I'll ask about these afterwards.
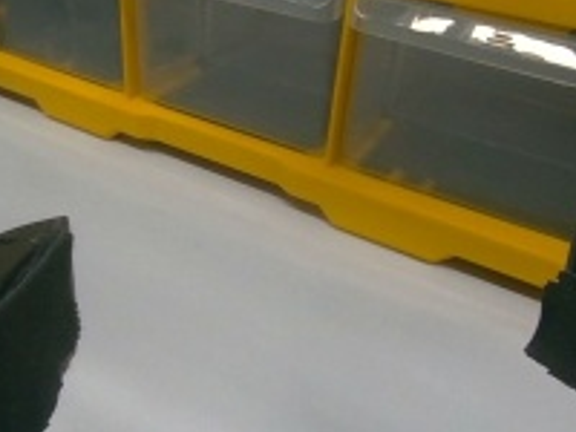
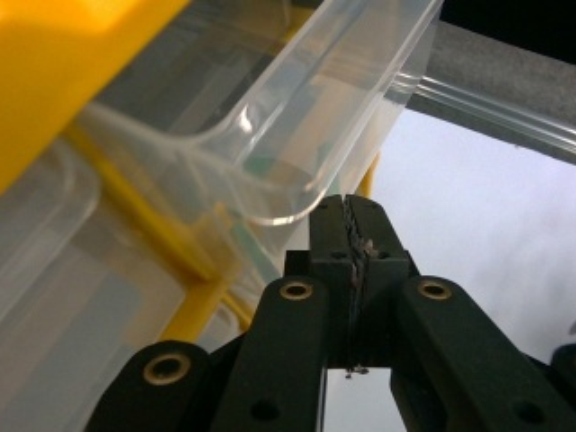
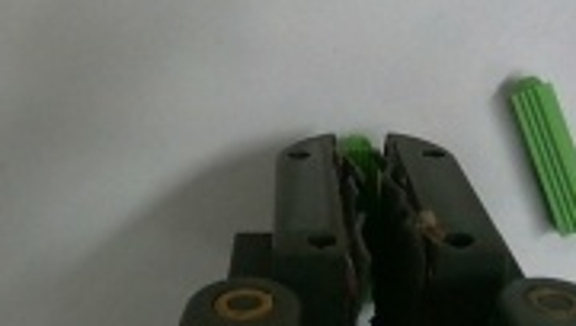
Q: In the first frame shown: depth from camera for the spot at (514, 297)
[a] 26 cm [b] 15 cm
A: a
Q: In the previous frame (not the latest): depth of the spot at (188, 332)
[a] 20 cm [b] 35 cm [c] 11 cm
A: c
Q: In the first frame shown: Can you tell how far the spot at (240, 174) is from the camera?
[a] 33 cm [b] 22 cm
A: a
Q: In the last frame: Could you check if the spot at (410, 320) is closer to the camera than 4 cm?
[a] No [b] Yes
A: a
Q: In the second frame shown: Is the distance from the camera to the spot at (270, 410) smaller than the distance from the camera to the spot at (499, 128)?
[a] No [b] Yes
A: b
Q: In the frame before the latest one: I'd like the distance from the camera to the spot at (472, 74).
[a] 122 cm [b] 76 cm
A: a
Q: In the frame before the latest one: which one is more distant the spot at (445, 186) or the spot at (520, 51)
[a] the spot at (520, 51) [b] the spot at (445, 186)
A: a
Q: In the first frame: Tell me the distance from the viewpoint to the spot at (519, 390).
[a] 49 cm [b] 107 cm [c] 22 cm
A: c
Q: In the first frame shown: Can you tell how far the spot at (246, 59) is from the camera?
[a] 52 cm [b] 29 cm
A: b
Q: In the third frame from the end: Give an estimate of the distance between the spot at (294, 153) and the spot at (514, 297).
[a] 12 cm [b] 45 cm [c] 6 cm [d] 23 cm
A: a
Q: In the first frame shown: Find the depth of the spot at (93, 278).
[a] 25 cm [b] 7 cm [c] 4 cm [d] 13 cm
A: a
